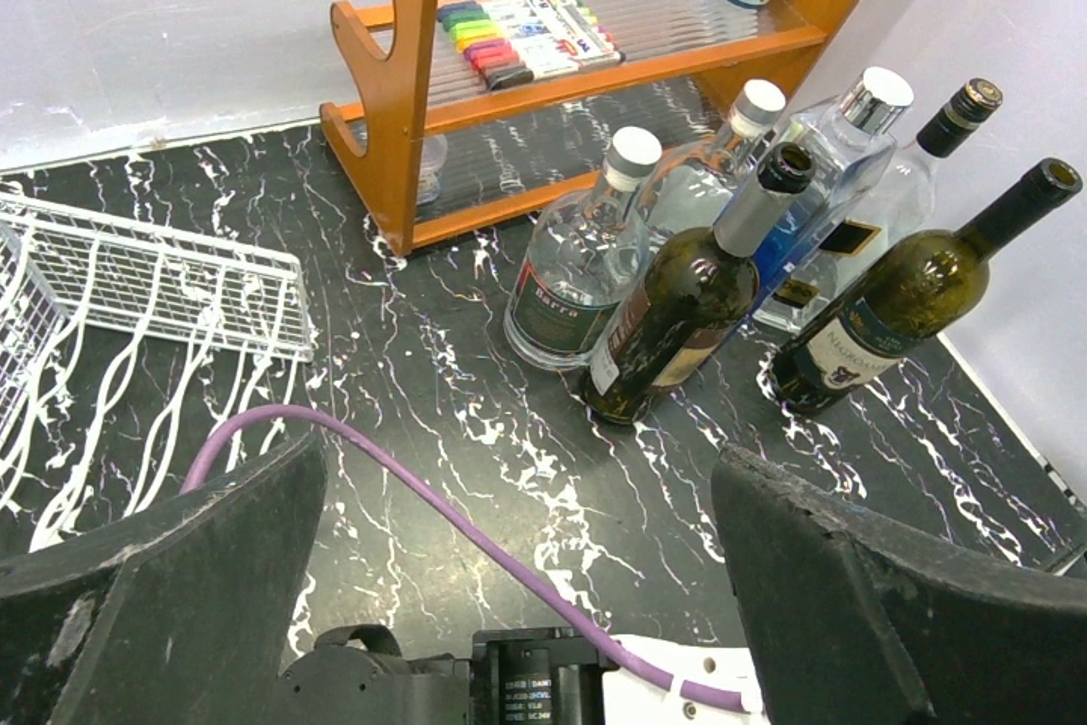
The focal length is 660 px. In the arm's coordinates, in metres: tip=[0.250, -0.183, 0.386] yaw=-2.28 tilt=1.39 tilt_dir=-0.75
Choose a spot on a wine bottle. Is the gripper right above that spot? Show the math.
Wine bottle: at (689, 301)
Where the gripper would land: (399, 641)
Offset right in the picture ≈ 0.159 m
Offset up in the picture ≈ 0.191 m
Picture right, in the arm's axes = (cos(yaw), sin(yaw)) = (cos(-2.28), sin(-2.28)) = (-0.651, -0.759)
Picture up, in the arm's axes = (-sin(yaw), cos(yaw)) = (0.759, -0.651)
Move = offset right × picture right + offset up × picture up = 0.159 × (-0.651, -0.759) + 0.191 × (0.759, -0.651) = (0.041, -0.245) m
New position = tip + move = (0.250, -0.183) + (0.041, -0.245) = (0.291, -0.428) m
Length of the move = √(0.041² + (-0.245)²) = 0.248 m
Lined up (within 0.02 m)? 0.248 ≥ 0.02, so no
